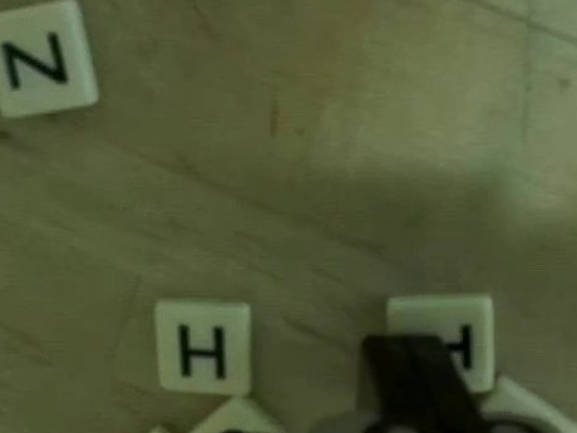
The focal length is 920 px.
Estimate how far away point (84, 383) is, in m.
0.20
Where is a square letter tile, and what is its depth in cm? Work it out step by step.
Location: (38, 48)
Edge pixels: (28, 7), (49, 112)
Size in the image = sqrt((49 - 28)^2 + (112 - 7)^2) = 107 px
Physical size: about 1.9 cm
Depth = focal length * physical size / size in the image = 920 * 1.9 / 107 = 16.3 cm
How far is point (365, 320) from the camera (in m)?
0.17
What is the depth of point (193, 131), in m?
0.17
